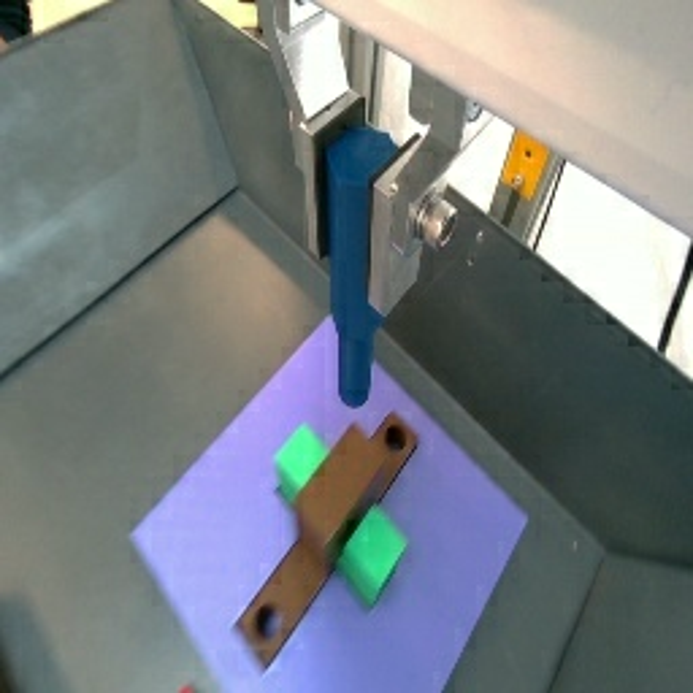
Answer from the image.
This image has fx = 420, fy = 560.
Q: Can you tell how far pixel (461,263) is from the camera? Use inches. Round it.
A: Somewhere near 16in.
Q: What depth does the camera see pixel (645,323) at? Use inches. Round it.
A: 20in.
Q: Would pixel (502,182) be farther from the viewpoint than pixel (253,331)?
A: no
